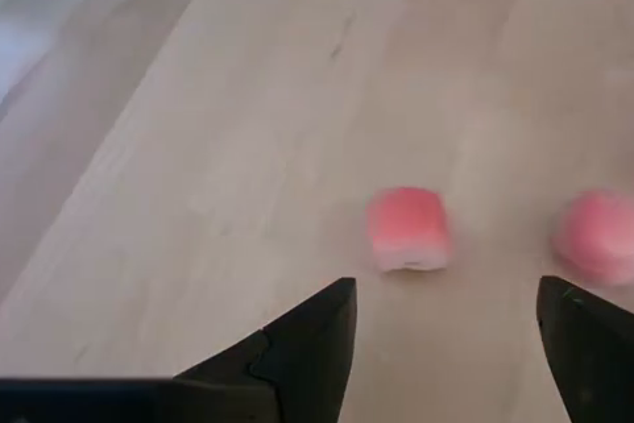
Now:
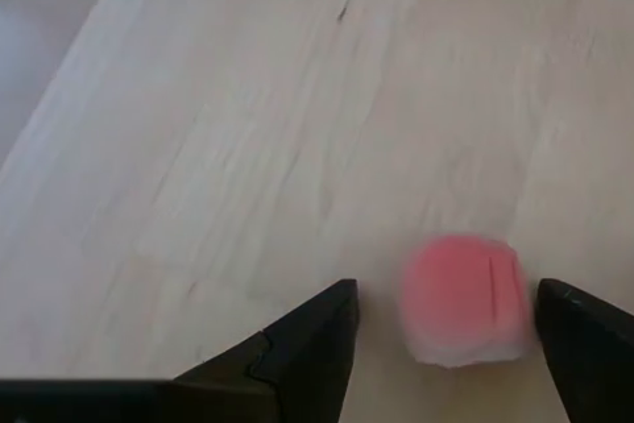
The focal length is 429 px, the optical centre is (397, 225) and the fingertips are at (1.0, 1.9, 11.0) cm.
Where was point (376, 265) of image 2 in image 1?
[350, 216]
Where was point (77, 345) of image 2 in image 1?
[145, 270]
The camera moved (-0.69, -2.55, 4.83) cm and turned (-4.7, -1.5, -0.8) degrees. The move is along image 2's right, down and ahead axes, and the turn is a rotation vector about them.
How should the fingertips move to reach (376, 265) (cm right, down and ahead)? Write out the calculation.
Same point in image 1: (350, 216)
Lens distortion: small
Corrected for the turn = (350, 216) rotated by (4.7, 1.5, 0.8) degrees = (362, 180)
Shift in y = 180 − 265 = -85 px
Pixels from centre = 180 − 225 = -45 px
Depth = (focal length × move down − pixels from centre × move ahead) / shift = (429 × (-2.55) − (-45) × 4.83) / (-85) = (-1093.95 − (-217.35)) / (-85) = -876.6 / (-85) = 10.3 cm
Right of the camera = (x − centre x) × depth / focal length = (376 − 397) × 10.3 / 429 = -0.5 cm
Down from the camera = (y − centre y) × depth / focal length = (265 − 225) × 10.3 / 429 = 1.0 cm
From the fingertips = (right, down, depth) − fingertips = (-0.5, 1.0, 10.3) − (1.0, 1.9, 11.0) = (-1.5, -0.9, -0.7) cm
Between the fingers? maybe
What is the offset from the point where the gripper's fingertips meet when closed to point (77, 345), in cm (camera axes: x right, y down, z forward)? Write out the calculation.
Same point in image 1: (145, 270)
Lens distortion: small
Corrected for the turn = (145, 270) rotated by (4.7, 1.5, 0.8) degrees = (161, 231)
Shift in y = 231 − 345 = -114 px
Pixels from centre = 231 − 225 = 6 px
Depth = (focal length × move down − pixels from centre × move ahead) / shift = (429 × (-2.55) − 6 × 4.83) / (-114) = (-1093.95 − 28.98) / (-114) = -1122.93 / (-114) = 9.9 cm
Right of the camera ≈ -7.6 cm
Down from the camera ≈ 2.8 cm
From the fingertips = (right, down, depth) − fingertips = (-7.6, 2.8, 9.9) − (1.0, 1.9, 11.0) = (-8.6, 0.9, -1.1) cm
Between the fingers? no
